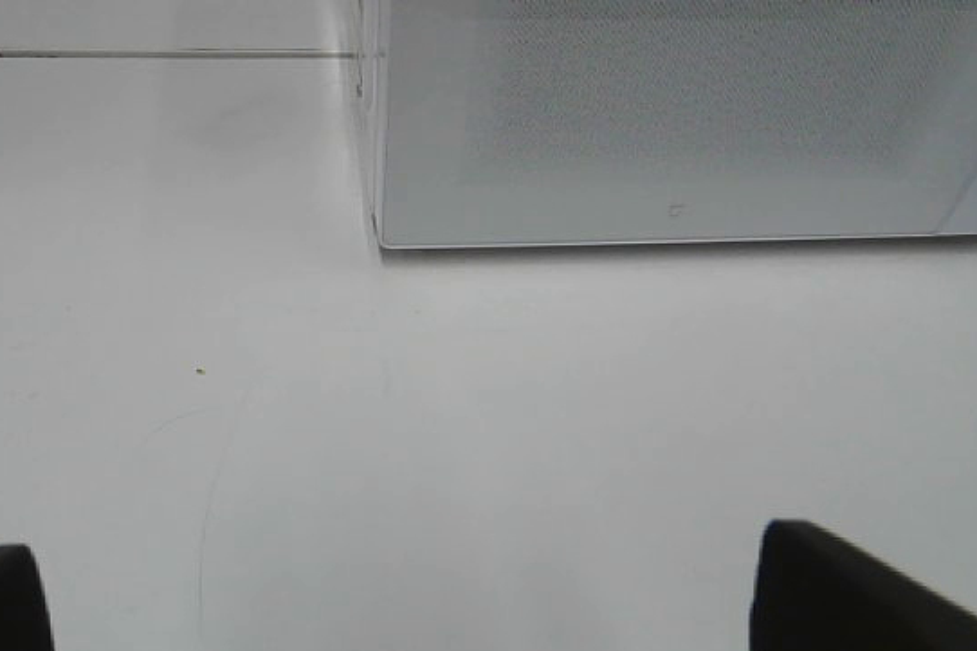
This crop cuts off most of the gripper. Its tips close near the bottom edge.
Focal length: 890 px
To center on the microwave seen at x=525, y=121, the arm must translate right.
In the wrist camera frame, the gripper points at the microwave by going up.
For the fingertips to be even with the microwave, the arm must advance 39.1 cm.
